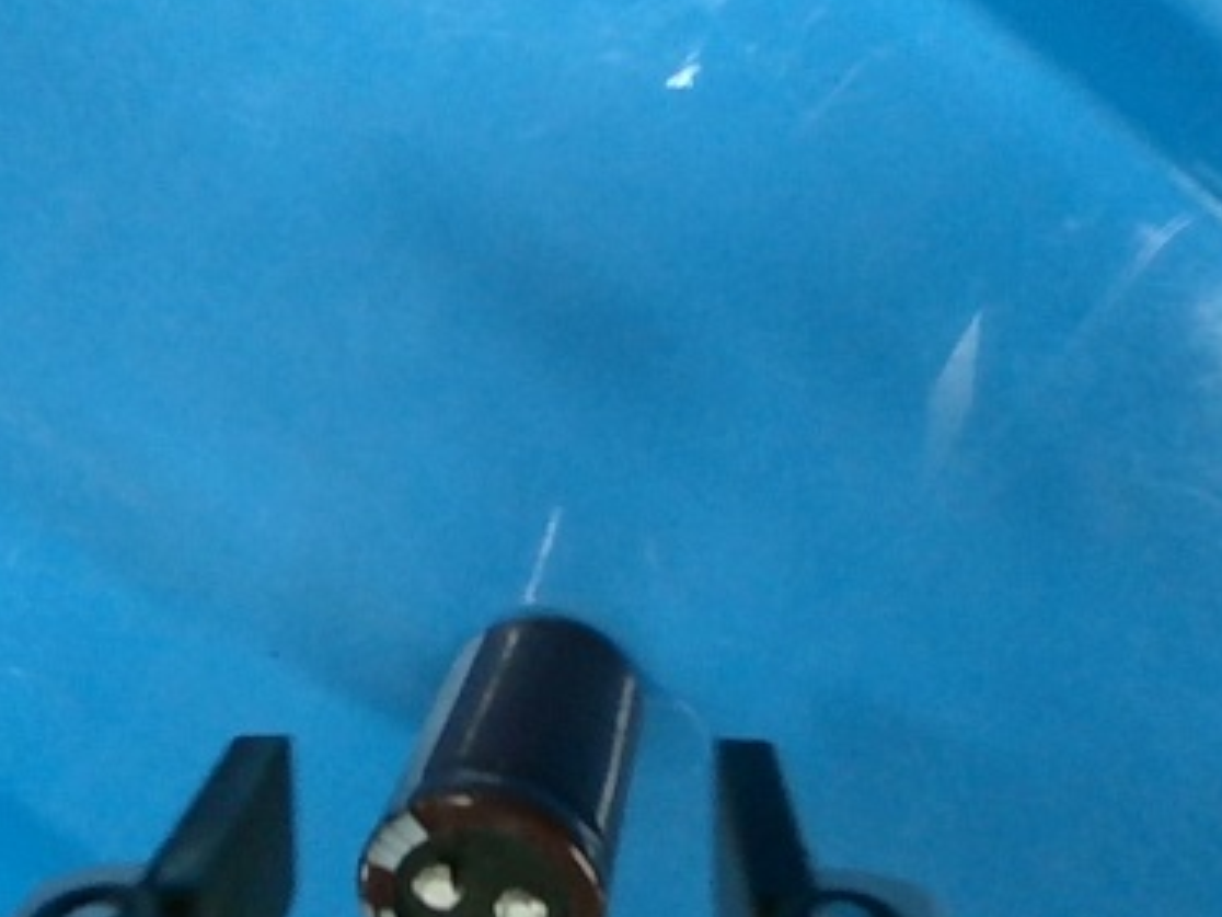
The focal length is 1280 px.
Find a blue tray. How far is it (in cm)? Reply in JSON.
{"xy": [504, 221], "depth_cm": 17.4}
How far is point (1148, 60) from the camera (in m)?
0.145
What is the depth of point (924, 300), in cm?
17.0
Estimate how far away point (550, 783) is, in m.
0.155
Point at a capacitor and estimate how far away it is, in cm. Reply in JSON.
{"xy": [514, 806], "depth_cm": 15.0}
